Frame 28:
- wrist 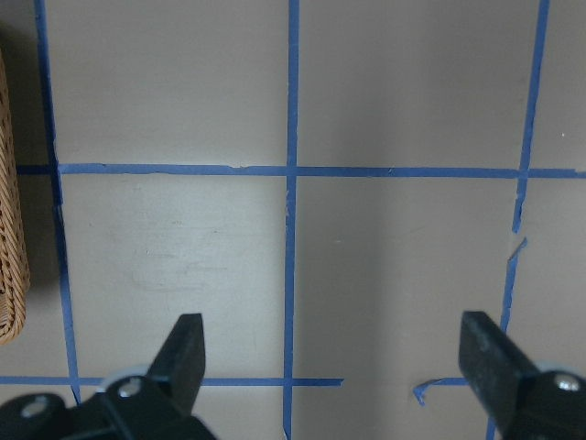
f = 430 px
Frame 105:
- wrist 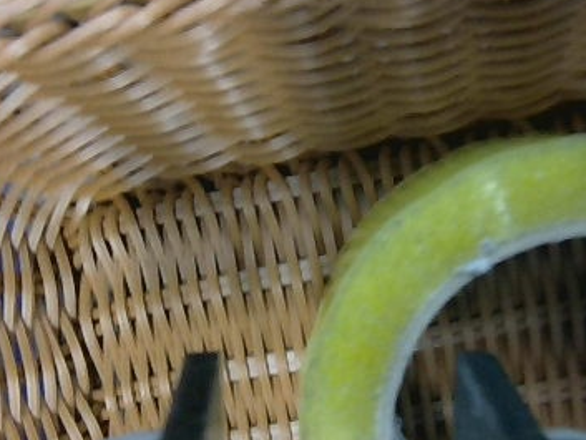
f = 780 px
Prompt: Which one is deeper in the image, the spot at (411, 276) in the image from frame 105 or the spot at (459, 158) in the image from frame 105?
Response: the spot at (459, 158) in the image from frame 105

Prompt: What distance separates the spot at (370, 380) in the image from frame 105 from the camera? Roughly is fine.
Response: 15 cm

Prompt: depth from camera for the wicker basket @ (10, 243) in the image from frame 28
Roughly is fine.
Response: 38 cm

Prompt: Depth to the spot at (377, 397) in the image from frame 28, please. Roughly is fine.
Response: 49 cm

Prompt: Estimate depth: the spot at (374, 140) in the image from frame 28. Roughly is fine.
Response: 43 cm

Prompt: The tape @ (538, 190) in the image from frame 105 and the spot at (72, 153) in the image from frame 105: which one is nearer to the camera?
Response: the tape @ (538, 190) in the image from frame 105

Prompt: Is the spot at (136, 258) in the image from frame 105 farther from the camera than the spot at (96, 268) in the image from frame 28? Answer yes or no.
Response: no

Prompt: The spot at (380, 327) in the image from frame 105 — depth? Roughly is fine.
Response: 15 cm

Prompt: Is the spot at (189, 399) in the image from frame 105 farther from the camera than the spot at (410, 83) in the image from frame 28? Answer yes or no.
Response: no

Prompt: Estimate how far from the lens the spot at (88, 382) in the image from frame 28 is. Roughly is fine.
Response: 48 cm

